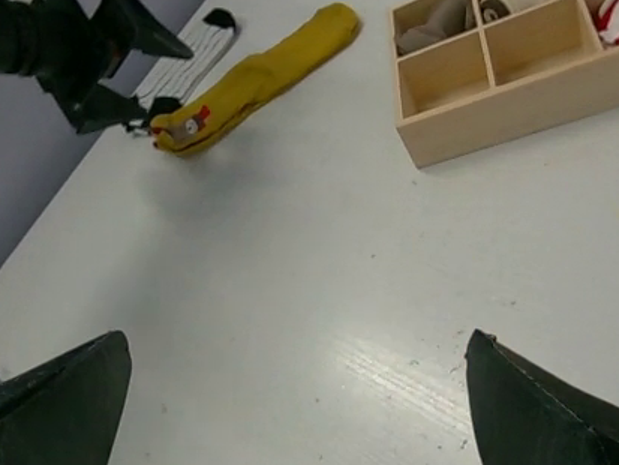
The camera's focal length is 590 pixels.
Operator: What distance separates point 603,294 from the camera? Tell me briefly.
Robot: From the lens, point 603,294 is about 38.0 cm away.
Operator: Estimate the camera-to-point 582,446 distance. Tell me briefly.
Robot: From the viewpoint of this photo, point 582,446 is 8.0 cm away.
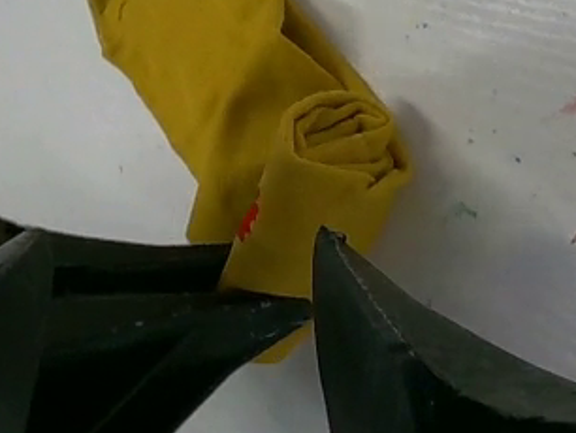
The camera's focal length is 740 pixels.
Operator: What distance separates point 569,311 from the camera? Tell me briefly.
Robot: From the lens, point 569,311 is about 17.7 cm away.
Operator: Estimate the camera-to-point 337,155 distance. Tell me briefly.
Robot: From the viewpoint of this photo, point 337,155 is 18.9 cm away.
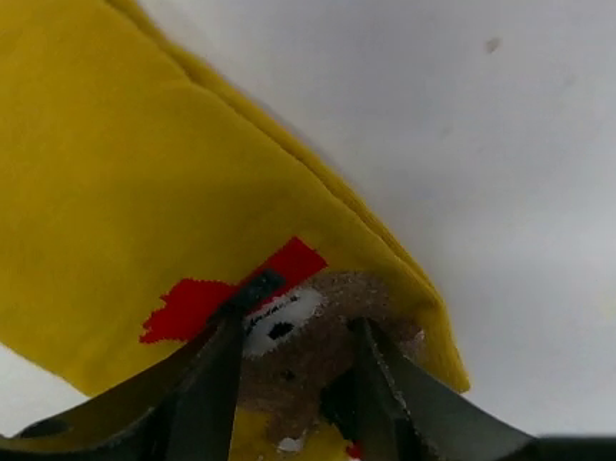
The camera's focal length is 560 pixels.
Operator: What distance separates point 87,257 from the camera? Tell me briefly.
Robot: From the lens, point 87,257 is about 13.2 cm away.
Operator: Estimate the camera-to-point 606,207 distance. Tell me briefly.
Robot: From the viewpoint of this photo, point 606,207 is 16.0 cm away.
